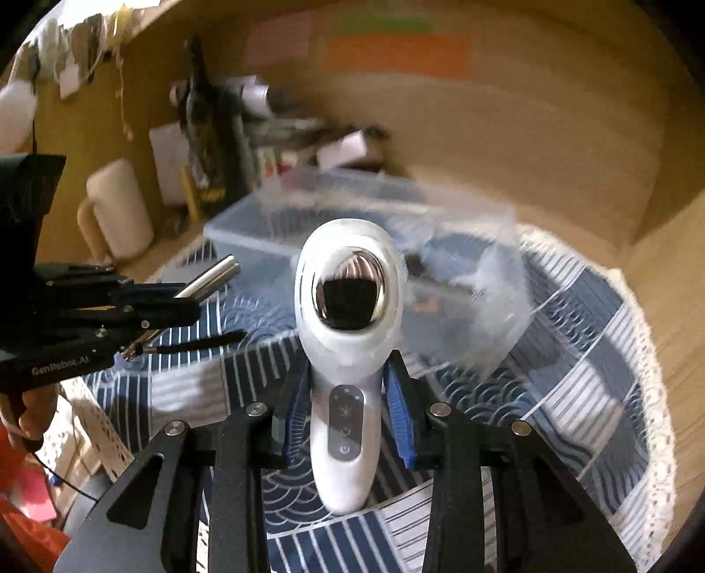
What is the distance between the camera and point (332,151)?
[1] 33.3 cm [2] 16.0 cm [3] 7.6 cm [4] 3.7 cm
[1]

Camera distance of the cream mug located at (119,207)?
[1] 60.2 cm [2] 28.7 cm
[2]

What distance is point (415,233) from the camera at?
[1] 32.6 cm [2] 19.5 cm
[1]

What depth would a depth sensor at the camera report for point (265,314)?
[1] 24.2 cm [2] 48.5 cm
[1]

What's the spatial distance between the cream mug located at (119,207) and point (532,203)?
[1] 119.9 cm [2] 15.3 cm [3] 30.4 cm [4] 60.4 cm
[4]

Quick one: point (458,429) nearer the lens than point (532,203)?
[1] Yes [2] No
[1]

